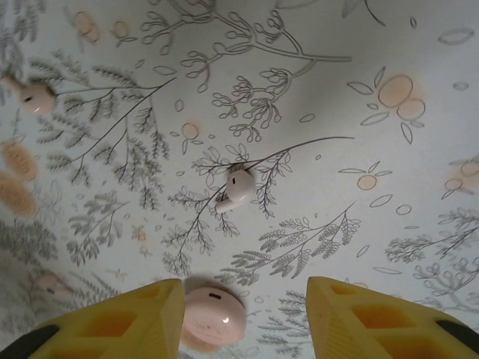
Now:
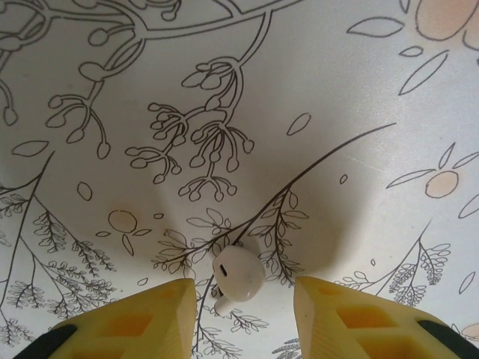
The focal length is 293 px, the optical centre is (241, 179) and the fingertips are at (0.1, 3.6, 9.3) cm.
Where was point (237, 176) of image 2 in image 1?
[264, 132]
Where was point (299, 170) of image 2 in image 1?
[297, 142]
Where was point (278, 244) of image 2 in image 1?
[268, 181]
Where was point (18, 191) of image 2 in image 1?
[142, 90]
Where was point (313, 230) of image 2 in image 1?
[291, 181]
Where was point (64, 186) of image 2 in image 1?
[169, 98]
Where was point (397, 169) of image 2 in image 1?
[346, 163]
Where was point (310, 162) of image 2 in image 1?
[305, 140]
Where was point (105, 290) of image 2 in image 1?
[154, 170]
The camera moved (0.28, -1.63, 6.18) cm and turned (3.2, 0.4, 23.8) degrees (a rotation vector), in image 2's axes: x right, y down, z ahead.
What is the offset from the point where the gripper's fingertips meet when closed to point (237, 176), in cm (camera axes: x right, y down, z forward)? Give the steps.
In image 1: (264, 132)
Lens distortion: small
With the camera's turn undone = (264, 132) rotated by (-3.2, -0.4, -23.8) degrees = (244, 143)
Parallax in y = 143 - 176 = -33 px
Pixels from centre = 143 - 179 = -36 px
Depth = (focal length * move down - pixels from centre * move ahead) / parallax = (293 * (-1.63) - (-36) * 6.18) / (-33) = (-477.59 - (-222.48)) / (-33) = -255.11 / (-33) = 7.7 cm
Right of the camera = (x - centre x) * depth / focal length = (237 - 241) * 7.7 / 293 = -0.1 cm
Down from the camera = (y - centre y) * depth / focal length = (176 - 179) * 7.7 / 293 = -0.1 cm
Offset = (right, down, depth) - fingertips = (-0.1, -0.1, 7.7) - (0.1, 3.6, 9.3) = (-0.2, -3.7, -1.6) cm
Between the fingers? no
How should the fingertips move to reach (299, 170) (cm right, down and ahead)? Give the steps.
In image 1: (297, 142)
Lens distortion: small
With the camera's turn undone = (297, 142) rotated by (-3.2, -0.4, -23.8) degrees = (278, 139)
Parallax in y = 139 - 170 = -31 px
Pixels from centre = 139 - 179 = -40 px
Depth = (focal length * move down - pixels from centre * move ahead) / parallax = (293 * (-1.63) - (-40) * 6.18) / (-31) = (-477.59 - (-247.2)) / (-31) = -230.39 / (-31) = 7.4 cm
Right of the camera = (x - centre x) * depth / focal length = (299 - 241) * 7.4 / 293 = 1.5 cm
Down from the camera = (y - centre y) * depth / focal length = (170 - 179) * 7.4 / 293 = -0.2 cm
Offset = (right, down, depth) - fingertips = (1.5, -0.2, 7.4) - (0.1, 3.6, 9.3) = (1.4, -3.8, -1.9) cm
Between the fingers? no
